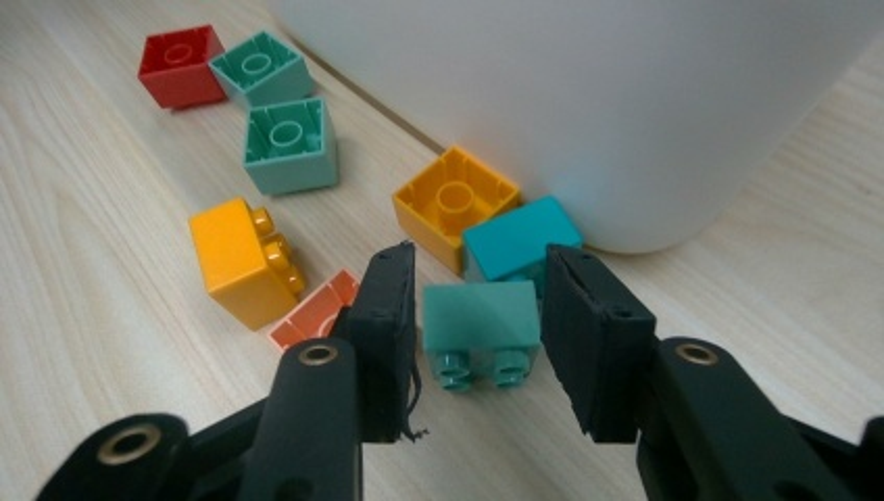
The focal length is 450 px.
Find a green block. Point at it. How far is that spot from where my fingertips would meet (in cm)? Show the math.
Where the fingertips would meet: at (476, 276), depth ≈ 11.2 cm
Green block: at (290, 161), depth ≈ 17.0 cm
Forward = object depth - fingertip depth = 17.0 - 11.2 = 5.8 cm
Right of the fingertips ≈ -6.5 cm
Down from the fingertips ≈ -4.0 cm
Straight-line distance = sqrt(forward^2 + right^2 + down^2) = sqrt(5.8^2 + (-6.5)^2 + (-4.0)^2) = 9.6 cm
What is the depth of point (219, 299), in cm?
13.7
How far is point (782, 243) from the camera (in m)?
0.163
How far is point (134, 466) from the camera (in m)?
0.052
